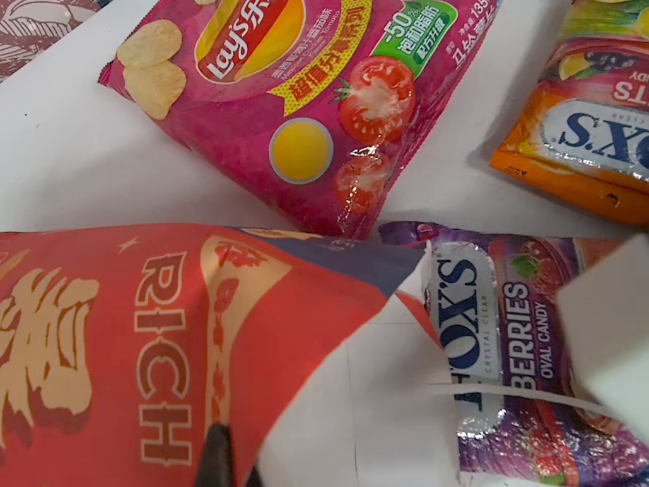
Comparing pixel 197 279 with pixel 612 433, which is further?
pixel 612 433

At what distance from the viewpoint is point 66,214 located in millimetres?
334

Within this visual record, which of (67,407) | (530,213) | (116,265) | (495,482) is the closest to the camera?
(67,407)

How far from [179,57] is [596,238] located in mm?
295

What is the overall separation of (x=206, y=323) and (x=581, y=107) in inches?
10.75

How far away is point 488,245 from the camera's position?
27.9cm

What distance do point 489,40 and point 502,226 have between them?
13.8 centimetres

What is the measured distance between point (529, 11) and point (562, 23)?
3.2 centimetres

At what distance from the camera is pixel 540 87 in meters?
0.308

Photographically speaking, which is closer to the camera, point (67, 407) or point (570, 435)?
point (67, 407)

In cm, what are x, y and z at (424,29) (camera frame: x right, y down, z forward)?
(5.9, -12.6, 27.6)

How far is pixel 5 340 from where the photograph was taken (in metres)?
0.136

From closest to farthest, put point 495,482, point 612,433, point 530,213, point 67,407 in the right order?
point 67,407, point 612,433, point 495,482, point 530,213

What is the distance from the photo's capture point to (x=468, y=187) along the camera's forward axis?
1.039ft

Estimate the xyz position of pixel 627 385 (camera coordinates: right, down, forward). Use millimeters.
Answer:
(44, 20, 80)

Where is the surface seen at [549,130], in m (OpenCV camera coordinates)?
(0.133, -0.067, 0.296)

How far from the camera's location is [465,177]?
318 mm

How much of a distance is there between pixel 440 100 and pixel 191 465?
0.259 meters

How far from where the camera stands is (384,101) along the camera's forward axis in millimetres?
270

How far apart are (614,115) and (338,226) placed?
0.560 feet

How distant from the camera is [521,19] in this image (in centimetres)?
34.8

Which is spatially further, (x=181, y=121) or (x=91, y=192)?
(x=91, y=192)

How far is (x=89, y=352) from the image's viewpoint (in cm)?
12.3
